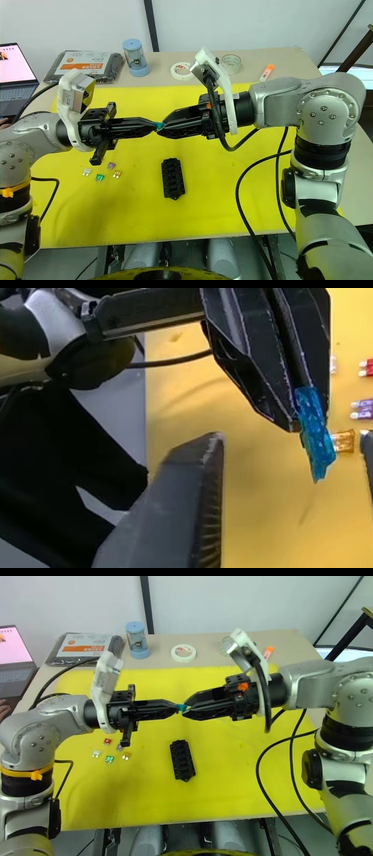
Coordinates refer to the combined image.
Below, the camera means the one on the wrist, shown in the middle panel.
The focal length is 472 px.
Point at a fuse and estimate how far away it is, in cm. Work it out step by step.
Location: (312, 426)
Opposite edges: (301, 387), (326, 471)
Apparent size = sqrt((326 - 301)**2 + (471 - 387)**2) = 88 px
Real size ~ 2.0 cm
Depth = focal length * real size / apparent size = 472 * 2.0 / 88 = 10.7 cm
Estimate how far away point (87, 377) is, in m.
0.342
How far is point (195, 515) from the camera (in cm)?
6.7
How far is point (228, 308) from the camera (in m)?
0.131
